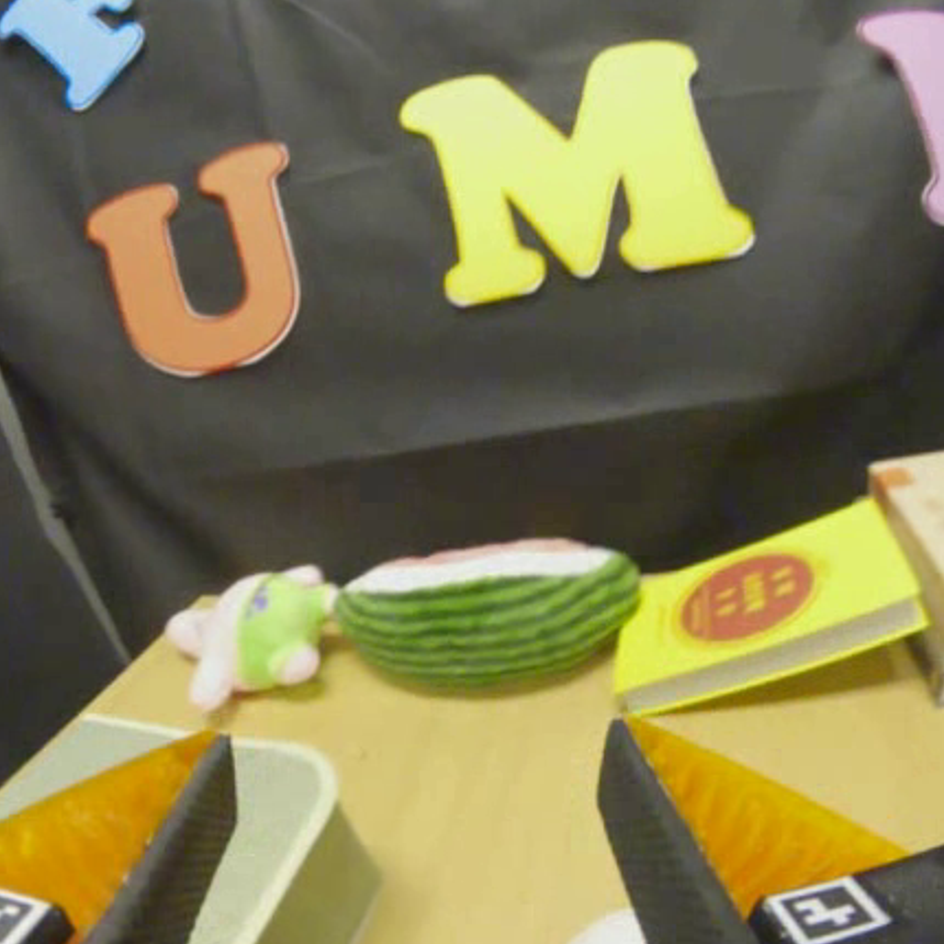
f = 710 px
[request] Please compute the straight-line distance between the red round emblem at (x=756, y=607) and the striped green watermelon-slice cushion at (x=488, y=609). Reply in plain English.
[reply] Straight-line distance, the red round emblem to the striped green watermelon-slice cushion: 236mm.
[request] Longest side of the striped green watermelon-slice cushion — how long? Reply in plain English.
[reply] The true length of the striped green watermelon-slice cushion, not its pixel size, is 283mm.
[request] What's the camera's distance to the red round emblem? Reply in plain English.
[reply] The depth of the red round emblem is 549mm.
